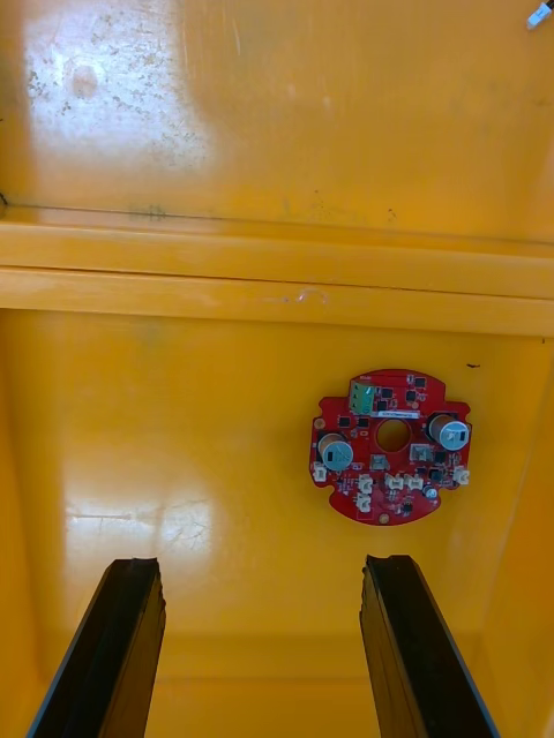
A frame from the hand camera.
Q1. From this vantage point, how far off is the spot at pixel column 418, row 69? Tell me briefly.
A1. I'd say 20.5 cm.

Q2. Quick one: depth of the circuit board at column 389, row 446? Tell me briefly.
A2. Approximately 25.8 cm.

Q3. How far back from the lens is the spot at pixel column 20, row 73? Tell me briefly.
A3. Estimated at 19.7 cm.

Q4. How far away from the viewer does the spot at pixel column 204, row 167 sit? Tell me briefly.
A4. Depth: 21.3 cm.

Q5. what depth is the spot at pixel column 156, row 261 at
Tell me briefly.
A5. Somewhere near 16.3 cm.

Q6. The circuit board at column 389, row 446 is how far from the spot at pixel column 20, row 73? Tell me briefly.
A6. Roughly 25.8 cm.

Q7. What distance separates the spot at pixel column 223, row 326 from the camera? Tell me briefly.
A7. Its depth is about 23.6 cm.

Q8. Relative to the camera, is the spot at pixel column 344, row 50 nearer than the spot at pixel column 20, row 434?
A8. Yes.

